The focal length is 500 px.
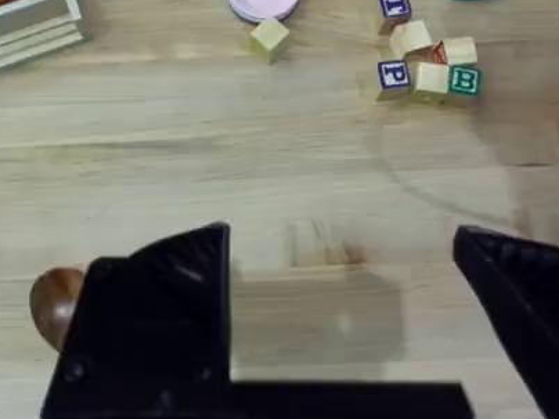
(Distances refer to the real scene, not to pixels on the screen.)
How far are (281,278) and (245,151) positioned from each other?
13.5 cm

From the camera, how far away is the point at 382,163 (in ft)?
1.718

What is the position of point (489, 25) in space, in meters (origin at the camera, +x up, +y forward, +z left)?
(0.199, 0.567, -0.224)

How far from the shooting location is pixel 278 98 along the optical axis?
1.752 feet

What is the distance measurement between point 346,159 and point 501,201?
0.156m

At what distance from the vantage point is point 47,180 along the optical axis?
500 mm

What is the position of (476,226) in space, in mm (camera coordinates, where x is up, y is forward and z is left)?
(-16, 513, -191)

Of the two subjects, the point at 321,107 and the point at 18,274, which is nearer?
the point at 18,274

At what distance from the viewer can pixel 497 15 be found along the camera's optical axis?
1.870 ft

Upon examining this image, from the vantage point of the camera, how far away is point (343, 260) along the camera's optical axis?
1.636ft

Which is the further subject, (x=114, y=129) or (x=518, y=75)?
(x=518, y=75)

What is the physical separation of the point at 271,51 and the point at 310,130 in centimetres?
9.0

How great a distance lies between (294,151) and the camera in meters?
0.522

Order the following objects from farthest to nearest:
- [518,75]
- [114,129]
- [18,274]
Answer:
[518,75]
[114,129]
[18,274]

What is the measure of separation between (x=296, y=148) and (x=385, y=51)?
146 millimetres

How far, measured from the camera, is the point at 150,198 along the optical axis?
0.501m

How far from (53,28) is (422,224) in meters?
0.444

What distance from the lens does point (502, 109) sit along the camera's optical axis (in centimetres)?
54.4

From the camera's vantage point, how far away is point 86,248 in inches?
19.14

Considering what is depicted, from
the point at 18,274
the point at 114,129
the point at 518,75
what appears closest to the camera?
the point at 18,274

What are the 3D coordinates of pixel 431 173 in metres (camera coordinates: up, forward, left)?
(0.036, 0.524, -0.151)

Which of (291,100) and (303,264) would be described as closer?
(303,264)

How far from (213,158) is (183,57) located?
0.398 feet
